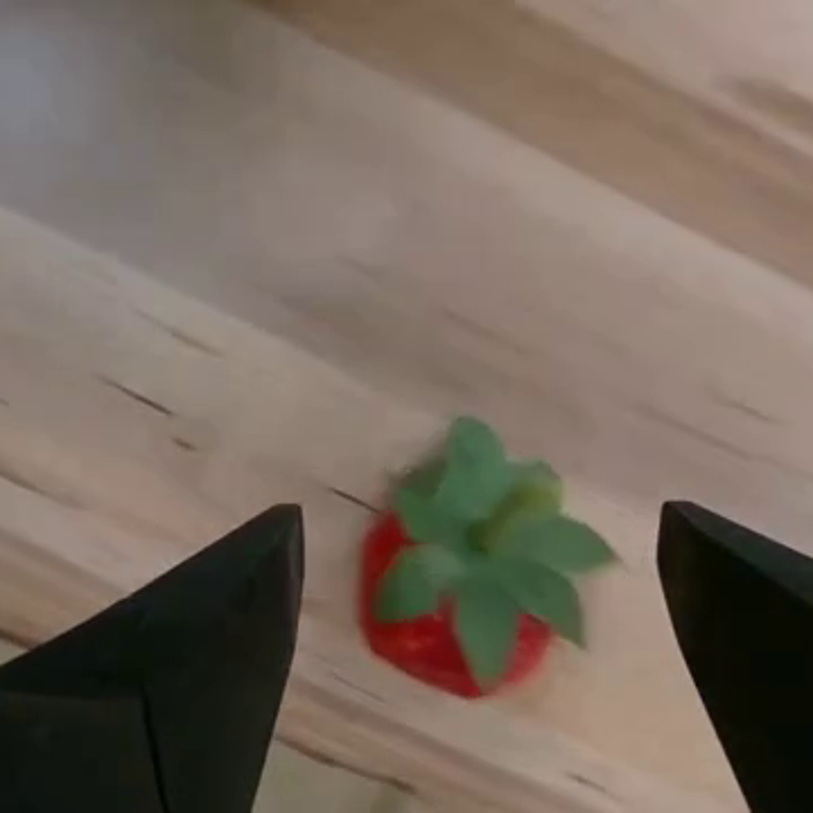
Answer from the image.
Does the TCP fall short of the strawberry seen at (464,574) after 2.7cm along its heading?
No

